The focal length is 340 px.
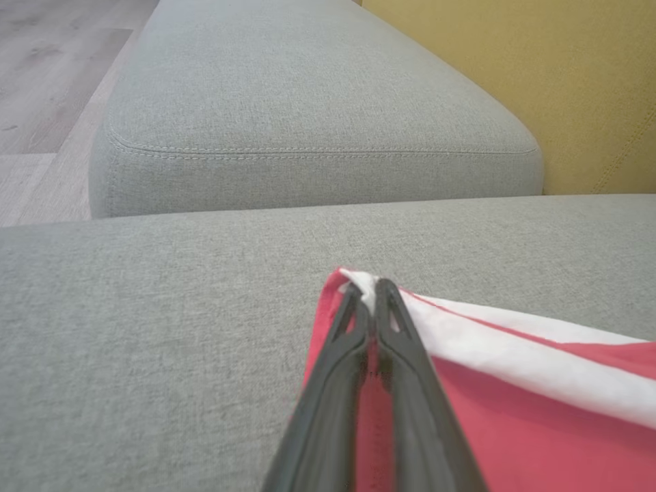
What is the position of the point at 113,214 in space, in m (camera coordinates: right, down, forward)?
(-0.199, -0.029, 0.335)

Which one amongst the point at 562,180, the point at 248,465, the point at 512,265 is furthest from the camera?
the point at 562,180

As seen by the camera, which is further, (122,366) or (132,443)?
(122,366)

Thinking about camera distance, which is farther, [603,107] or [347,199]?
[603,107]

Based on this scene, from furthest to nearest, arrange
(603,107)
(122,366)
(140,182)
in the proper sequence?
(603,107), (140,182), (122,366)

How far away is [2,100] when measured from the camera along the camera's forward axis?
42.21 inches

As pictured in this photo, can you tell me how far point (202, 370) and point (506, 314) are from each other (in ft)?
0.39

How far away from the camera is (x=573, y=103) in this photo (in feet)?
1.41

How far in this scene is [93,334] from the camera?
5.21 inches

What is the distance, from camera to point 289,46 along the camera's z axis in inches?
18.53

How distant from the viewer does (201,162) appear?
32.2 centimetres

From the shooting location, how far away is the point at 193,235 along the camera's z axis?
7.31 inches

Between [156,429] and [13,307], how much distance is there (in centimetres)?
8.7

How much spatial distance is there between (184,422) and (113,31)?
2148 millimetres

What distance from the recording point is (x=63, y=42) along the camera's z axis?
1.52m

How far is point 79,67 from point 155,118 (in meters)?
1.35

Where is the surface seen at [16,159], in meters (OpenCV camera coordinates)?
(-0.738, -0.205, 0.857)

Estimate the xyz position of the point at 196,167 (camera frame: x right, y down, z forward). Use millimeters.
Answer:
(-118, -71, 321)

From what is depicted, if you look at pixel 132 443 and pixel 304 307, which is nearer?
pixel 132 443

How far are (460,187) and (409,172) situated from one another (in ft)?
0.24

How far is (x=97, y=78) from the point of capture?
1.25m

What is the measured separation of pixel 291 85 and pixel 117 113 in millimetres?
176

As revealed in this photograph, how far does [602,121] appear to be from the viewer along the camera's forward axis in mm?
399
